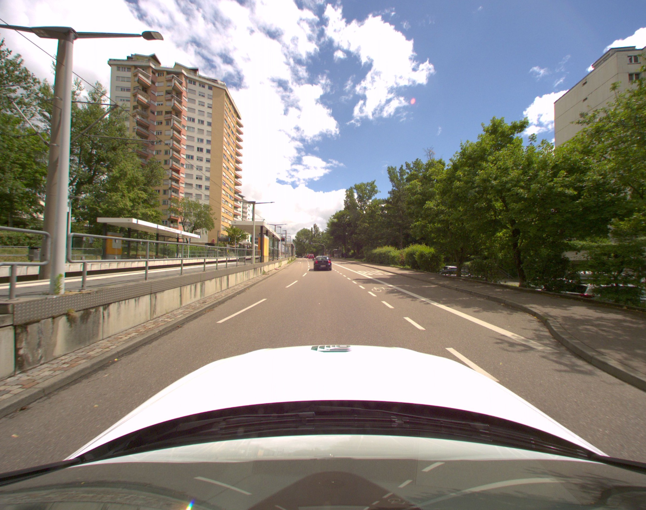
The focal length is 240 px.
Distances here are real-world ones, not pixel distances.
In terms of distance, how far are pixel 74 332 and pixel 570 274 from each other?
1338 centimetres

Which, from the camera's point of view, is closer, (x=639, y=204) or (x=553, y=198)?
(x=639, y=204)

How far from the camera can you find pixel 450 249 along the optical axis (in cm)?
1599

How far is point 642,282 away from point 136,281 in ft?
42.4

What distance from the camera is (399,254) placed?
26542 mm

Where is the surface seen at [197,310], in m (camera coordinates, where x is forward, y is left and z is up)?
(6.42, 3.44, -1.50)

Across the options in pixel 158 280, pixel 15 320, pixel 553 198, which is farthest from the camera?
pixel 553 198

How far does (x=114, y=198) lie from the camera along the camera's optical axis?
27.9 meters

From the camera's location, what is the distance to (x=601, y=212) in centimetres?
724

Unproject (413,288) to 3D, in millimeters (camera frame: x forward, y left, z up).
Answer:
(10409, -3711, -1509)

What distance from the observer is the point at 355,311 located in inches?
257

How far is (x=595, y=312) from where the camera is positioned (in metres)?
5.48

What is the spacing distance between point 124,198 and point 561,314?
3727 cm

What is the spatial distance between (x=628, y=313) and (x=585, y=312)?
2.70 ft

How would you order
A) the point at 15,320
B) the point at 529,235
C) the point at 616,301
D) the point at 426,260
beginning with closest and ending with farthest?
the point at 15,320 → the point at 616,301 → the point at 529,235 → the point at 426,260

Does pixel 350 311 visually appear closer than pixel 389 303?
Yes

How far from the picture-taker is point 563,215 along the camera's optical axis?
7.48m

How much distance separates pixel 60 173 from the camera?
357 cm

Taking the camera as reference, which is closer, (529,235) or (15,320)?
(15,320)

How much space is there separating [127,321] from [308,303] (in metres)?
4.40

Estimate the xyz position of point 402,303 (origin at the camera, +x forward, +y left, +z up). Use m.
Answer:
(7.41, -2.30, -1.51)

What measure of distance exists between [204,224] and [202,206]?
16.3ft

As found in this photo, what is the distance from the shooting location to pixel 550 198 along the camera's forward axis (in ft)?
26.9
